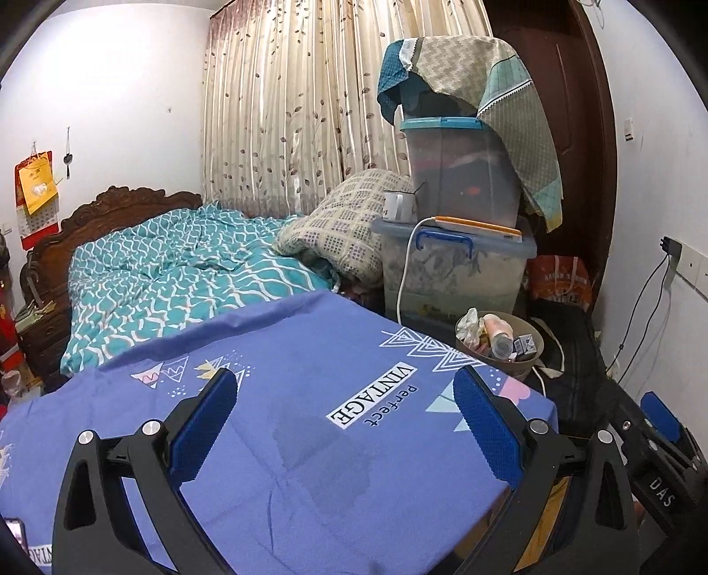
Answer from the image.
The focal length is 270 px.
sensor-to-surface at 285,190 distance: 1666 millimeters
the surface at 226,274 depth (from camera): 1032 millimeters
more distant: the surface at 379,464 or the surface at 431,156: the surface at 431,156
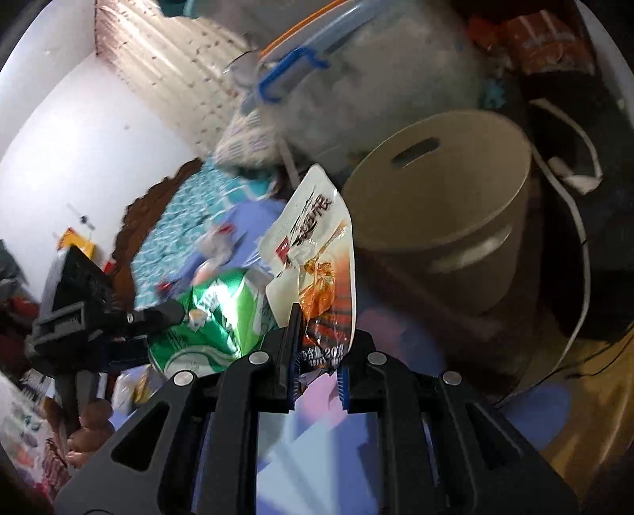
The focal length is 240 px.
sensor-to-surface at 170,141 distance: 1988 millimeters
the surface at 420,81 depth (from camera): 253 millimeters
more distant: the surface at 312,98 or the surface at 343,383: the surface at 312,98
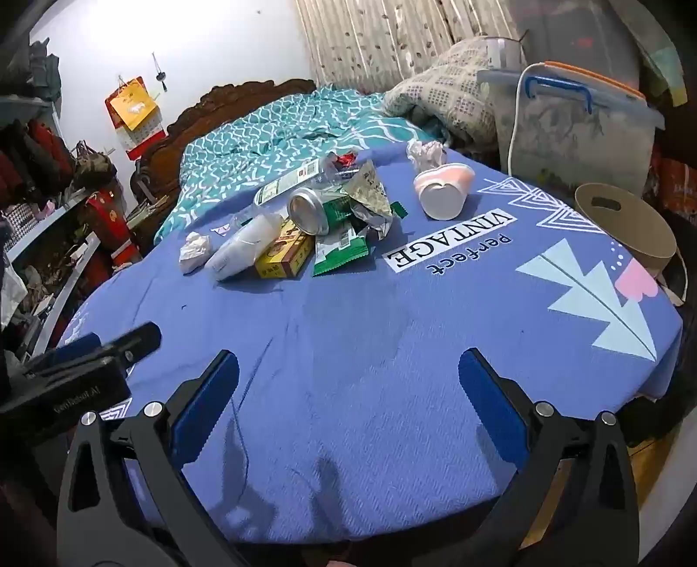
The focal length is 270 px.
sensor-to-surface at 120,265 distance: 1454 millimeters
the surface at 531,140 depth (from camera): 440 millimeters
more distant: the surface at 185,276 or the surface at 130,242: the surface at 130,242
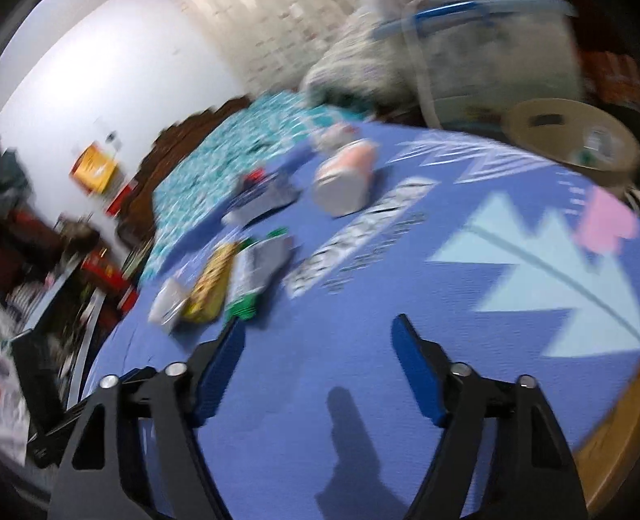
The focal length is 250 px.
sensor-to-surface at 373,111 distance: 623 millimeters
the surface at 169,189 depth (from camera): 1678 millimeters
more distant: the surface at 130,419 or the surface at 453,143: the surface at 453,143
